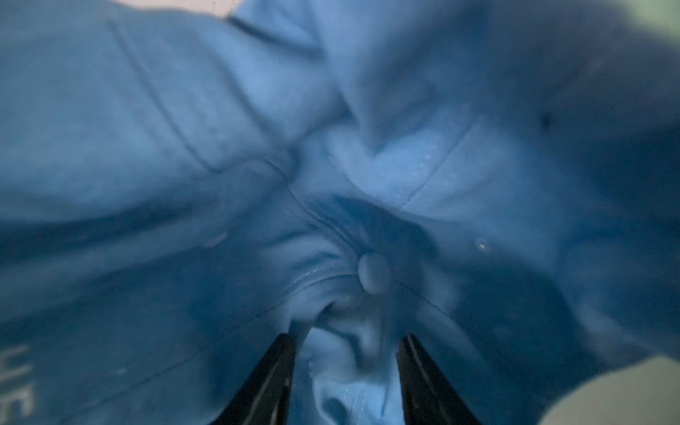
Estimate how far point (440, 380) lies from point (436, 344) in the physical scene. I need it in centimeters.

Roughly 4.6 centimeters

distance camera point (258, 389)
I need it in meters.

Roughly 0.067 meters

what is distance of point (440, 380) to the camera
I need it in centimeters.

Roughly 7.0 centimeters

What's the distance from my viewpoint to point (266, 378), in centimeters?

Roughly 7.0 centimeters

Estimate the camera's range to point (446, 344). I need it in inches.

Roughly 4.4 inches

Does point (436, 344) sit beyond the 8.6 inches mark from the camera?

No

